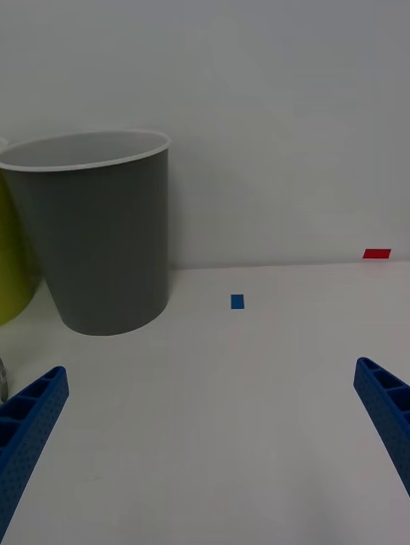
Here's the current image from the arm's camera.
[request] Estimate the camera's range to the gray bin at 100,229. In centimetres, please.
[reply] 43.3 centimetres
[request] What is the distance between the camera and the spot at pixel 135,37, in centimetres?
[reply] 48.9 centimetres
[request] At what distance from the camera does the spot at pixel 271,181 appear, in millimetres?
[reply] 570 millimetres
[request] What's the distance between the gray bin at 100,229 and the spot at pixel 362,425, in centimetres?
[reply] 32.9 centimetres
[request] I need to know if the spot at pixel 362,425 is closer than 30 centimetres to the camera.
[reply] no
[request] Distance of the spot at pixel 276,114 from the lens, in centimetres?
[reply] 51.7 centimetres
